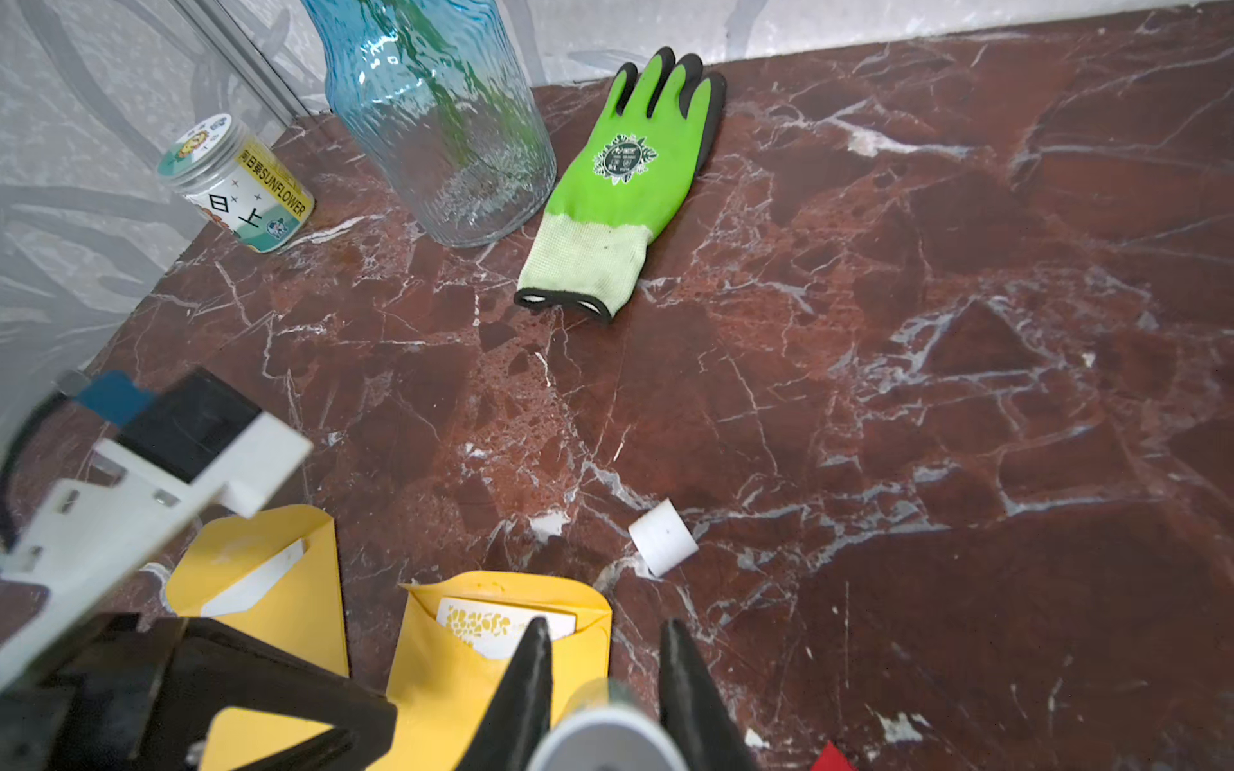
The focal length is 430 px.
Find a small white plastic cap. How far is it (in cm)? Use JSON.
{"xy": [662, 539], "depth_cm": 18.3}
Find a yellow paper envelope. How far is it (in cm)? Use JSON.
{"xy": [443, 681], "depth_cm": 20.3}
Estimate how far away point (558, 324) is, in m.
0.284
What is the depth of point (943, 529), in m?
0.176
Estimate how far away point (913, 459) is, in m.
0.191
